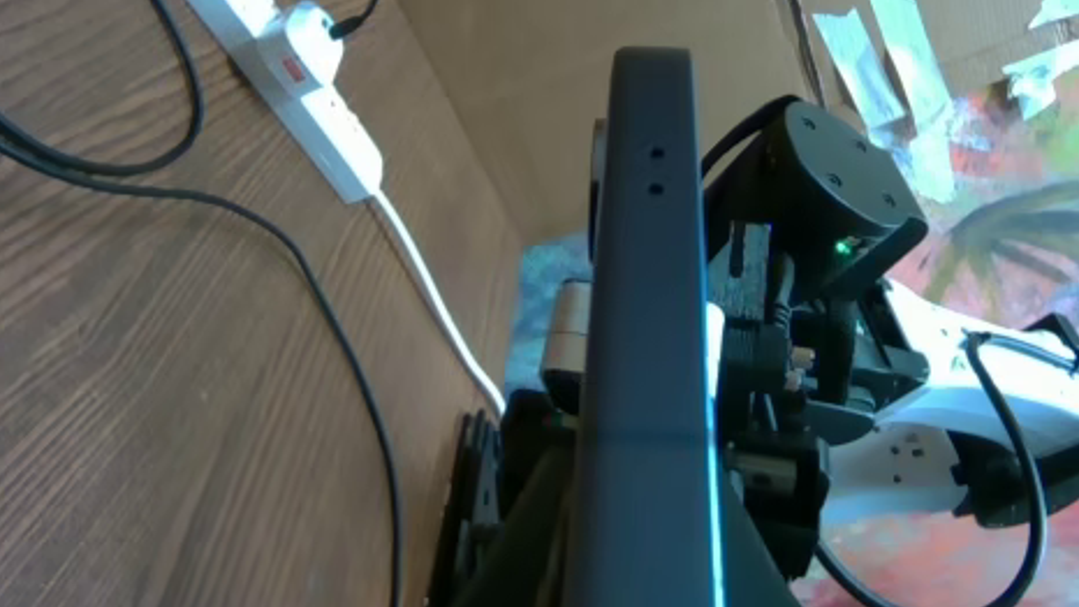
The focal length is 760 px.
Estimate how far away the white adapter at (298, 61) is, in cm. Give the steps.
Actual size ≈ 6.1 cm
Endpoints: (261, 92), (330, 37)
Size in the image = √((330 - 261)² + (92 - 37)²) = 88 px
Distance = focal length · actual size / size in the image = 760 · 6.1 / 88 = 52.7 cm
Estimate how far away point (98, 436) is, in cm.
31.3
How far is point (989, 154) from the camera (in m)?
1.032
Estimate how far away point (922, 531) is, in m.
1.375
